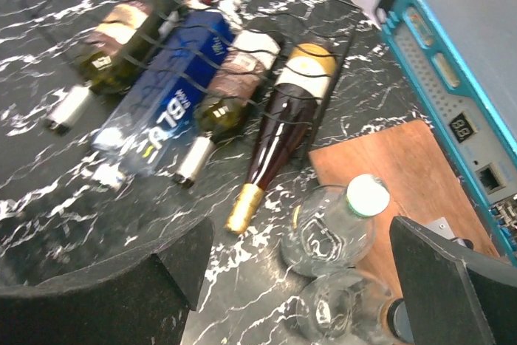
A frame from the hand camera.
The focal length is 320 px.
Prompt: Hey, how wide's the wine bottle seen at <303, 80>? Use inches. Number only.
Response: 2.4

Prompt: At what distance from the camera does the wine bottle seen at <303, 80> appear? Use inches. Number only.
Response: 18.3

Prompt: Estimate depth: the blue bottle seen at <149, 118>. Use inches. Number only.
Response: 16.0

